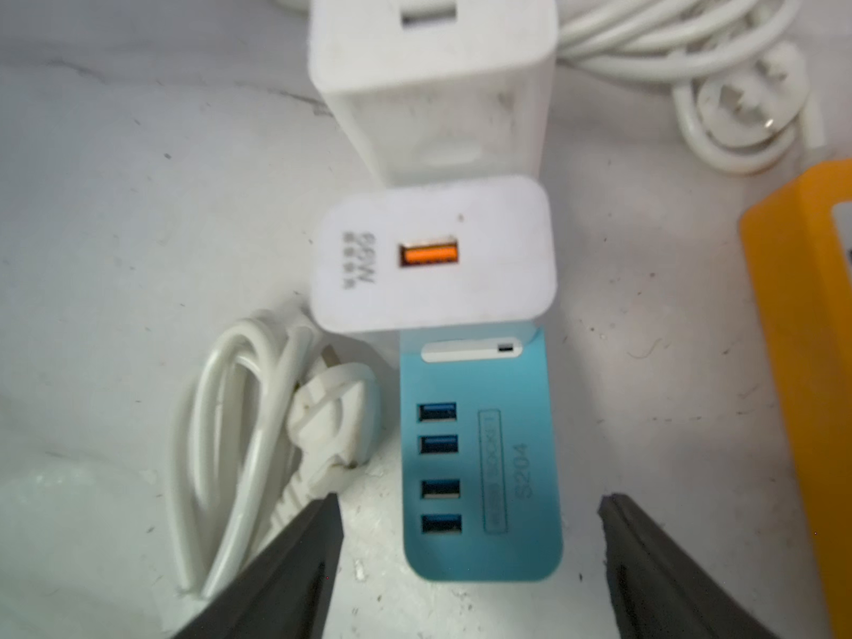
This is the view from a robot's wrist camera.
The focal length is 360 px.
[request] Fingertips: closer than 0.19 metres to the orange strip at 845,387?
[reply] yes
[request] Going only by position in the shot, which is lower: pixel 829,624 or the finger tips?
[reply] pixel 829,624
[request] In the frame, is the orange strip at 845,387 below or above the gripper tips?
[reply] above
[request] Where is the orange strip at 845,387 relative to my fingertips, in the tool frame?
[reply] right 0.113 metres; up 0.021 metres; forward 0.025 metres
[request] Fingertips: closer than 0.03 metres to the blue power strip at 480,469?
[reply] yes
